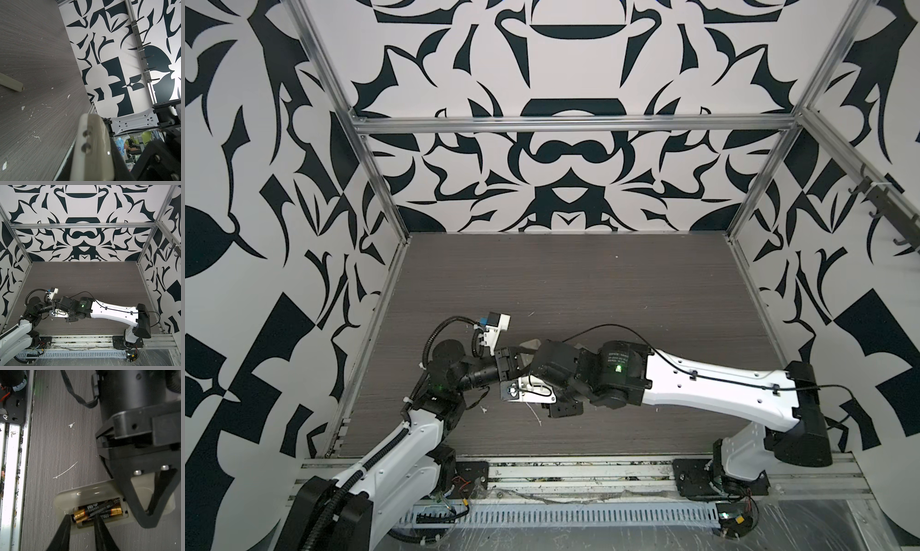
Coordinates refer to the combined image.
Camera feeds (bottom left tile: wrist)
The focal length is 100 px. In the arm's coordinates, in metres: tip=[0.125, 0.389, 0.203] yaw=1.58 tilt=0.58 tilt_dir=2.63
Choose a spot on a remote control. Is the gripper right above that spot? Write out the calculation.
Remote control: pixel (93, 493)
Going straight down, the gripper lands at: (79, 514)
Gap right in the picture ≈ 0.015 m
Gap up in the picture ≈ 0.019 m
Picture right, in the arm's axes = (cos(yaw), sin(yaw)) = (cos(1.58), sin(1.58)) = (-0.009, 1.000)
Picture up, in the arm's axes = (-sin(yaw), cos(yaw)) = (-1.000, -0.009)
Move = gap right × picture right + gap up × picture up = 0.015 × (-0.009, 1.000) + 0.019 × (-1.000, -0.009) = (-0.019, 0.015) m
Goal = tip + move = (0.125, 0.389) + (-0.019, 0.015) = (0.106, 0.404) m
Distance to move = √((-0.019)² + 0.015²) = 0.024 m
Lined up (within 0.02 m)? 0.024 ≥ 0.02, so no
